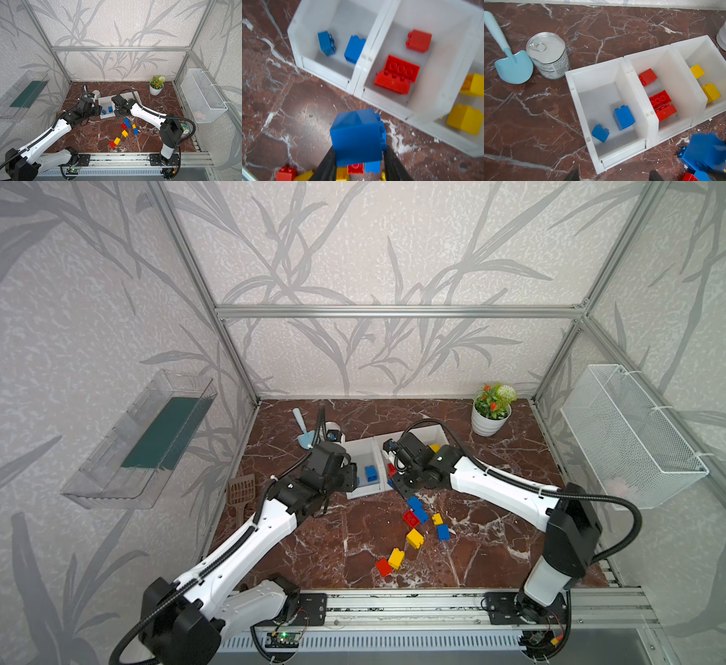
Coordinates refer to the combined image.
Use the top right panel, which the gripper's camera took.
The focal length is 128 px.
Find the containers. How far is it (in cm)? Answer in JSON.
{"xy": [649, 118], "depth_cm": 23.0}
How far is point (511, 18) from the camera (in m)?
0.353
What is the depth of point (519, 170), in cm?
24.4
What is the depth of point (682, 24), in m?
0.450
